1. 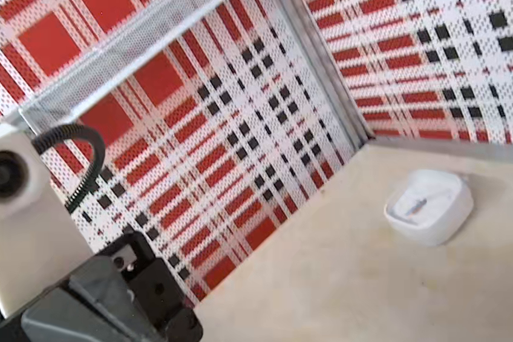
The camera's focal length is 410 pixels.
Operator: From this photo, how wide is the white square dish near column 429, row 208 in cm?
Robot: Something like 8.9 cm.
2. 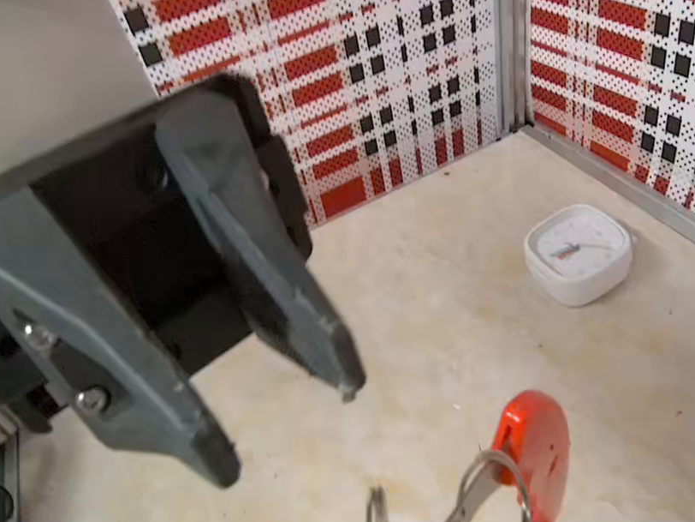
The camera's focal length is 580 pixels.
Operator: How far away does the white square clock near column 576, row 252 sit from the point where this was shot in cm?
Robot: Roughly 58.6 cm from the viewpoint.
